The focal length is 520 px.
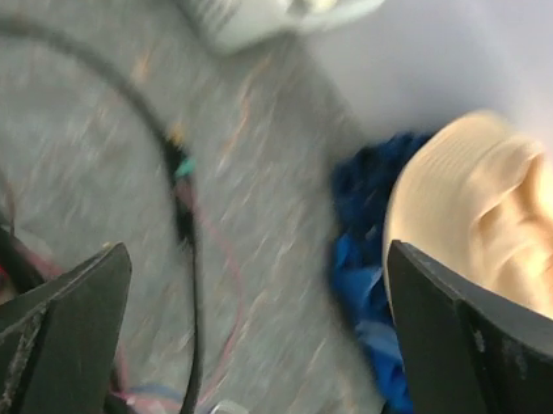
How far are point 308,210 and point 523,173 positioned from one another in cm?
20.5

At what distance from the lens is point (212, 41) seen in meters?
0.489

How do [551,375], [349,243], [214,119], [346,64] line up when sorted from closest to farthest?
1. [551,375]
2. [214,119]
3. [349,243]
4. [346,64]

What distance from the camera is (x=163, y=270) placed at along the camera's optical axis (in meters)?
0.363

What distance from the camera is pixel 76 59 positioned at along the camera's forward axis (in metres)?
0.377

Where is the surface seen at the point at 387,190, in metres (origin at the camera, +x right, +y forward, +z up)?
(0.112, 0.525, 0.017)

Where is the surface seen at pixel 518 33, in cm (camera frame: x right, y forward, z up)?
(26.3, 55.8, 18.9)

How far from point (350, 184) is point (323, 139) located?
0.066m

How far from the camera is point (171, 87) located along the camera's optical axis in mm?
437

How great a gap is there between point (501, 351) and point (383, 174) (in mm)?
458

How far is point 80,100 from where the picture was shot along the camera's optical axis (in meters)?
0.367

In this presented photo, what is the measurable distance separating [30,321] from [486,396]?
7.7cm

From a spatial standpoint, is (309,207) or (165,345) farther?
(309,207)

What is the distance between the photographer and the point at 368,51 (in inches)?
25.21

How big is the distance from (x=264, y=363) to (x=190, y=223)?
0.121 meters

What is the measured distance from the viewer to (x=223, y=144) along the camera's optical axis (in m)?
0.456

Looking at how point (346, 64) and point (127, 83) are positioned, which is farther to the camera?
point (346, 64)

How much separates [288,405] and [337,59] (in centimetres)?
42.5

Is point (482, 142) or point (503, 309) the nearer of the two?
point (503, 309)

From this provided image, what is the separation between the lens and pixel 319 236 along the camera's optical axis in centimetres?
50.3

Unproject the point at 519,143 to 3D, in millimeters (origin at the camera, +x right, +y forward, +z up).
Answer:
(234, 498, 62)

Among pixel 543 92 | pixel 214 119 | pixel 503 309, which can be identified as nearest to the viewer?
pixel 503 309

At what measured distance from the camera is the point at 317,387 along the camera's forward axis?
425mm
